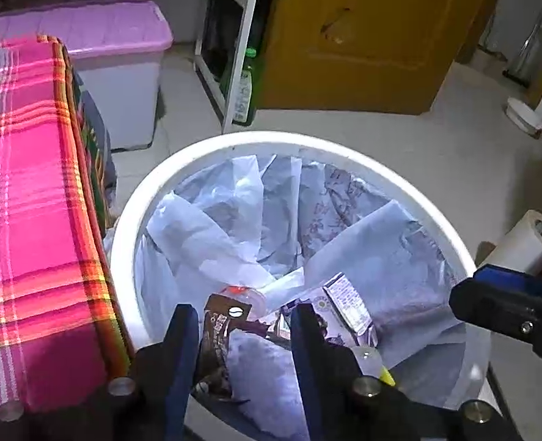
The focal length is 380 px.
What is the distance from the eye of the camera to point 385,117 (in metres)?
1.382

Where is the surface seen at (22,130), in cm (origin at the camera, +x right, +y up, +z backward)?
(-15.2, 5.6, -19.0)

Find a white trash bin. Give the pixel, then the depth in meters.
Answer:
(154, 205), 0.217 meters

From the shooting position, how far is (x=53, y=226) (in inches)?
6.06

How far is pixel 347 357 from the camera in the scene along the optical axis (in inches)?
3.63

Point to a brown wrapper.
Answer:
[218, 328]

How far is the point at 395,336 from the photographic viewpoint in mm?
281

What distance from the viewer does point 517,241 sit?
77.3 centimetres

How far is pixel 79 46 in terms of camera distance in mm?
648

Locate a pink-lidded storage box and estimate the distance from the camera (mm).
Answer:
(105,34), 700 mm

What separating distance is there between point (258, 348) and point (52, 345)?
94 millimetres

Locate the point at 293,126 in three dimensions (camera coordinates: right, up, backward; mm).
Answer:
(74, 298, -1176)

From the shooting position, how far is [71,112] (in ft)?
0.732

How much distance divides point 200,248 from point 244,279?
0.077 metres

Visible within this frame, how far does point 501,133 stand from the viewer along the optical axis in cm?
167.0

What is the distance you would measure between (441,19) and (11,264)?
1456 mm

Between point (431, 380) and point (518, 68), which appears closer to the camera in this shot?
point (431, 380)

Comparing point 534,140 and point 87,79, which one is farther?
point 534,140

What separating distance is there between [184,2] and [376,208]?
3.769 feet

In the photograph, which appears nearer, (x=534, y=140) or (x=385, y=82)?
(x=385, y=82)
